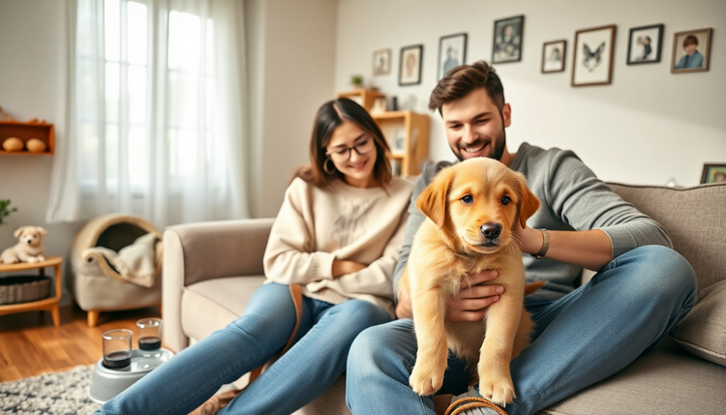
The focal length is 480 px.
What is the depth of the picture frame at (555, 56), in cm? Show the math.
Opposite edges: (553, 41), (553, 72)
Real span ≈ 22.6 cm
Span in the image = 72 - 41 = 31 px
Depth = focal length × real span / span in the image = 480 × 22.6 / 31 = 349.9 cm
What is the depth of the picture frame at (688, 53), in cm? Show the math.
Opposite edges: (691, 29), (691, 72)
Real span ≈ 25.7 cm
Span in the image = 72 - 29 = 43 px
Depth = focal length × real span / span in the image = 480 × 25.7 / 43 = 286.9 cm
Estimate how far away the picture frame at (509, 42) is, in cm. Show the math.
Opposite edges: (509, 17), (506, 62)
Real span ≈ 35.3 cm
Span in the image = √((509 - 506)² + (62 - 17)²) = 45 px
Depth = focal length × real span / span in the image = 480 × 35.3 / 45 = 376.5 cm
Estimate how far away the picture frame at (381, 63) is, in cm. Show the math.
Opposite edges: (381, 49), (381, 75)
Real span ≈ 24.5 cm
Span in the image = 75 - 49 = 26 px
Depth = focal length × real span / span in the image = 480 × 24.5 / 26 = 452.3 cm
